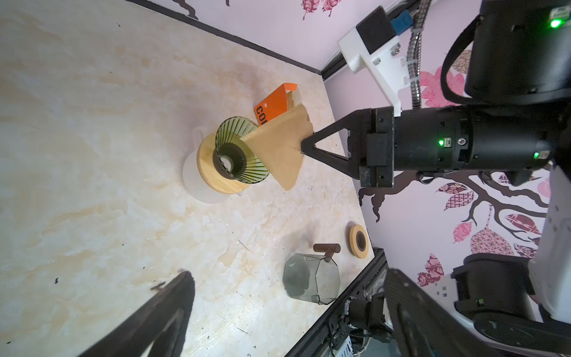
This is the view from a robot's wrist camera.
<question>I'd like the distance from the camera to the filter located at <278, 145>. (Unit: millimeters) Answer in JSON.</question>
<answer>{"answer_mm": 260}</answer>
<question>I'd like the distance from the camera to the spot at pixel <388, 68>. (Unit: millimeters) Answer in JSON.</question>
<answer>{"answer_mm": 188}</answer>
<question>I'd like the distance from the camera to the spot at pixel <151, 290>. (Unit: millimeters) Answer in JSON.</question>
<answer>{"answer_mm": 293}</answer>
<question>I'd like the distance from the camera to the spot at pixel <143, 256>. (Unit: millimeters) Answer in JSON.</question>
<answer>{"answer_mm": 297}</answer>
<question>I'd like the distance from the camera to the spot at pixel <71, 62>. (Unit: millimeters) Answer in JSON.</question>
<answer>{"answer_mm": 297}</answer>
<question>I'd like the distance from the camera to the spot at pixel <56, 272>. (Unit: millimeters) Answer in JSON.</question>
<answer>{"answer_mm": 238}</answer>
